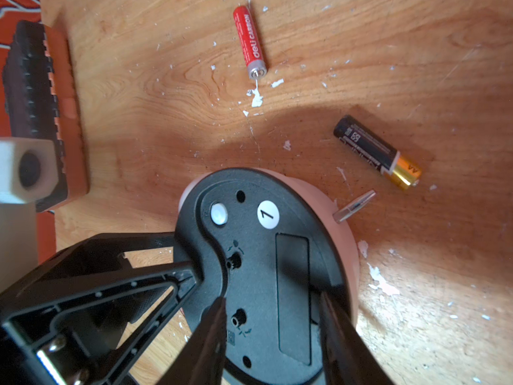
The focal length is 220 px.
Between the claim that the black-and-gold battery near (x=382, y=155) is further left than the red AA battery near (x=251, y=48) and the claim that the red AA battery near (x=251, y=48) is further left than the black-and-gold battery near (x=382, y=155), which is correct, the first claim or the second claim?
the second claim
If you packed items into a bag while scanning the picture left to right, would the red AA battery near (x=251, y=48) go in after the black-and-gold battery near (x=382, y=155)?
no
